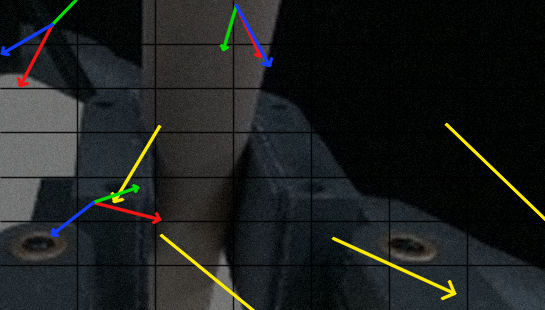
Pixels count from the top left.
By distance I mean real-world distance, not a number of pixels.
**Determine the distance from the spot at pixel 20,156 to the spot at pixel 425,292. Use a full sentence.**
Measured in 3D, the distance from the spot at pixel 20,156 to the spot at pixel 425,292 is 51.1 centimeters.

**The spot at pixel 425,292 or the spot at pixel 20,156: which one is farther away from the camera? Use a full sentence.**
Of the spot at pixel 425,292 and the spot at pixel 20,156, the more remote from the camera is the spot at pixel 20,156.

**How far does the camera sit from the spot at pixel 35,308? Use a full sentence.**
The spot at pixel 35,308 sits 6.2 centimeters from the camera.

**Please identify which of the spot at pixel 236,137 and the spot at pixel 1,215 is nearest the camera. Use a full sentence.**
Between the spot at pixel 236,137 and the spot at pixel 1,215, the one more in the foreground is the spot at pixel 236,137.

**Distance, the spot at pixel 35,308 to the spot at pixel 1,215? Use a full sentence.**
The spot at pixel 35,308 and the spot at pixel 1,215 sit about 45.5 centimeters from each other.

